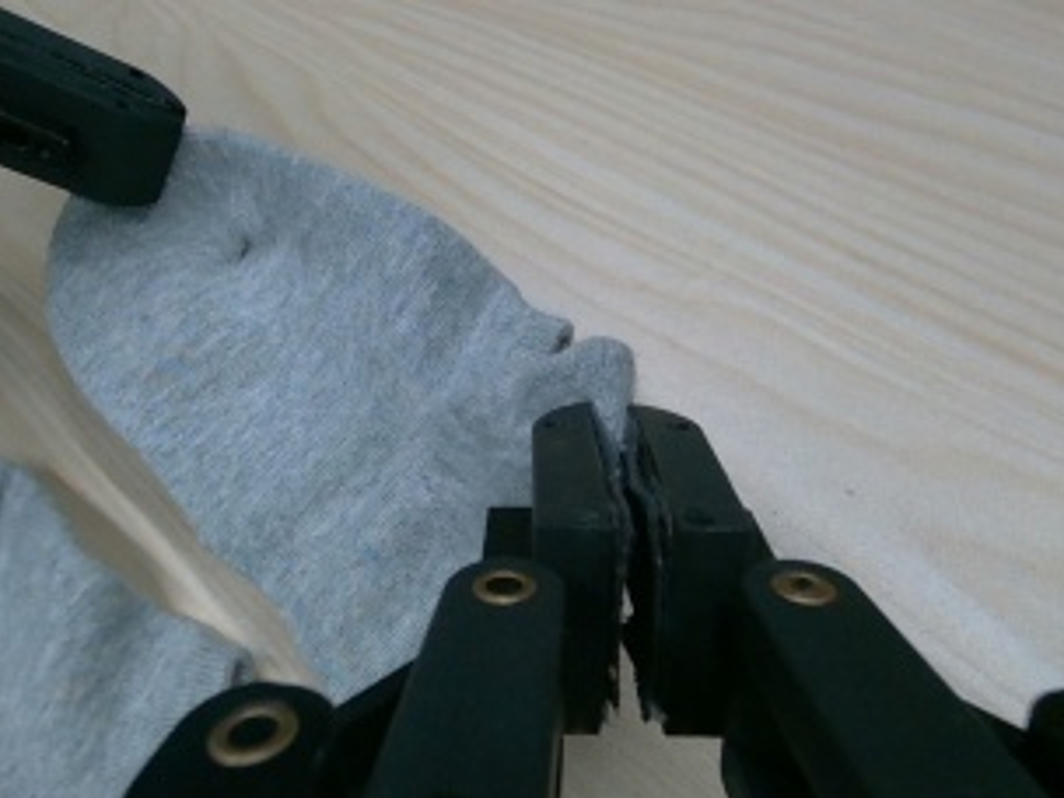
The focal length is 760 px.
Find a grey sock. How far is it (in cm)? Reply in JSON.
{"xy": [320, 365], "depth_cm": 16.8}
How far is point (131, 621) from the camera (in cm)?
15.2
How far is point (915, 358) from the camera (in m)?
0.171
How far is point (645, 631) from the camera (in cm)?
8.0
